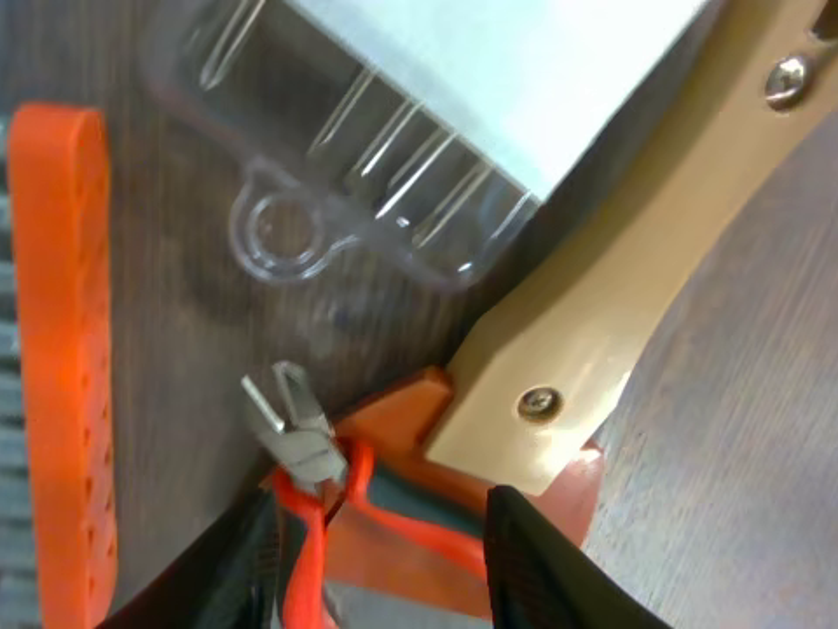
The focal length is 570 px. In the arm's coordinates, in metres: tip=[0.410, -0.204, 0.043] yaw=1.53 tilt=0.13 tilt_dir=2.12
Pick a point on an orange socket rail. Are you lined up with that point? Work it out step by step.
Orange socket rail: pixel (56, 133)
Where the gripper would land: (364, 401)
Error right in the picture: about -0.053 m
Error up in the picture: about 0.059 m
Picture right, in the arm's axes = (cos(yaw), sin(yaw)) = (cos(1.53), sin(1.53)) = (0.041, 0.999)
Picture up, in the arm's axes = (-sin(yaw), cos(yaw)) = (-0.999, 0.041)
Move = error right * picture right + error up * picture up = -0.053 * (0.041, 0.999) + 0.059 * (-0.999, 0.041) = (-0.061, -0.051) m
New position = tip + move = (0.410, -0.204) + (-0.061, -0.051) = (0.349, -0.255) m
Distance to move = sqrt((-0.061)^2 + (-0.051)^2) = 0.080 m
Lined up (within 0.02 m)? 0.080 >= 0.02, so no
